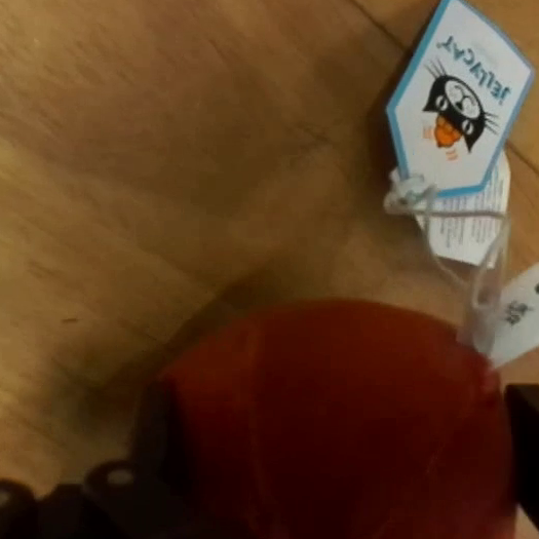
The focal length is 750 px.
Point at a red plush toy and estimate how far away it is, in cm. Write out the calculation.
Location: (343, 407)
Edges: (184, 441), (510, 441)
Size in the image = 510 − 184 = 326 px
Physical size ≈ 6.3 cm
Depth = focal length × physical size ÷ size in the image = 750 × 6.3 ÷ 326 = 14.5 cm
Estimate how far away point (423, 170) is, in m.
0.19
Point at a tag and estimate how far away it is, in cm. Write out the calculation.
Location: (452, 109)
Edges: (422, 181), (492, 23)
Size in the image = √((492 − 422)² + (181 − 23)²) = 173 px
Physical size ≈ 4.2 cm
Depth = focal length × physical size ÷ size in the image = 750 × 4.2 ÷ 173 = 18.2 cm
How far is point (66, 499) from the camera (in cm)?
12.1
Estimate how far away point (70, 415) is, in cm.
18.4
